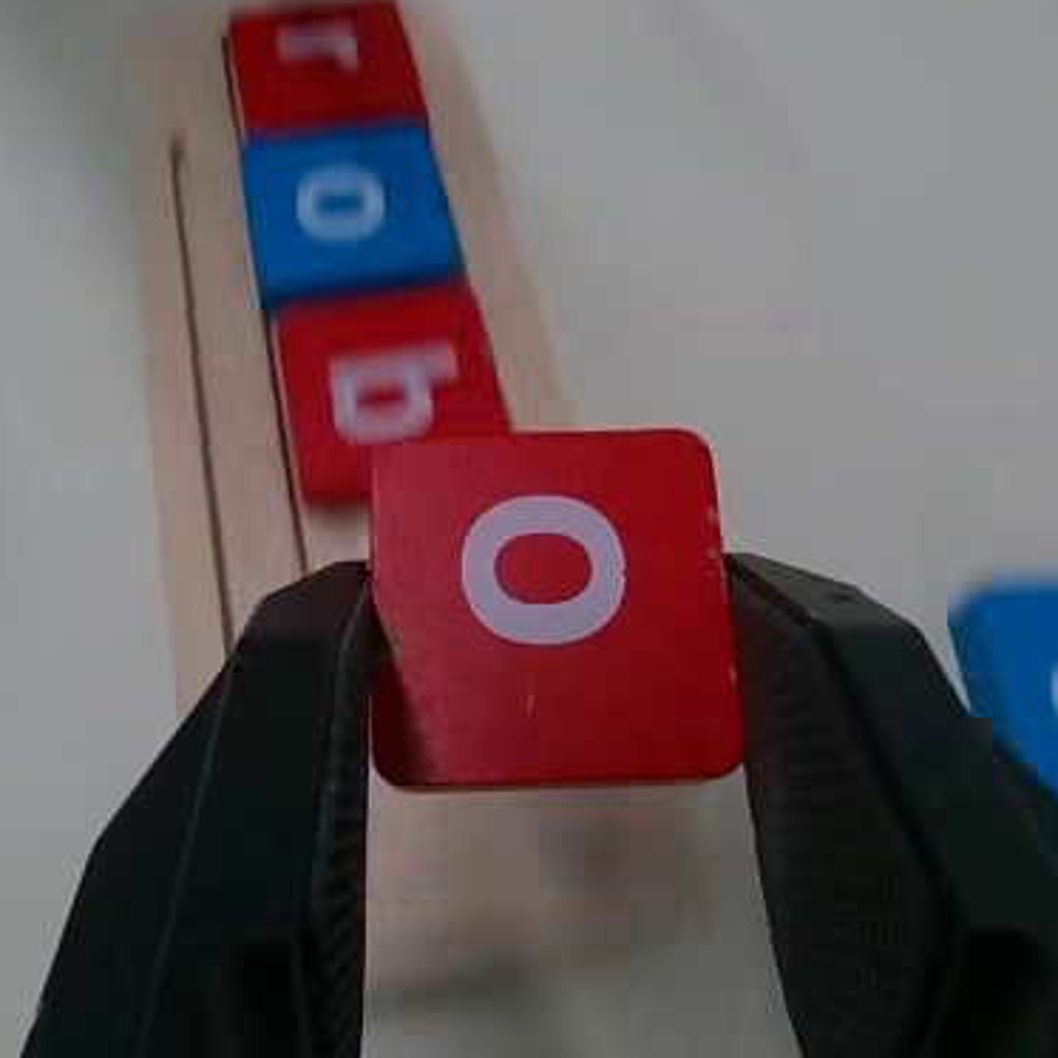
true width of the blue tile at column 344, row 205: 3 centimetres
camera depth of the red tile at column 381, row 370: 17 centimetres
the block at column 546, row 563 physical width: 3 centimetres
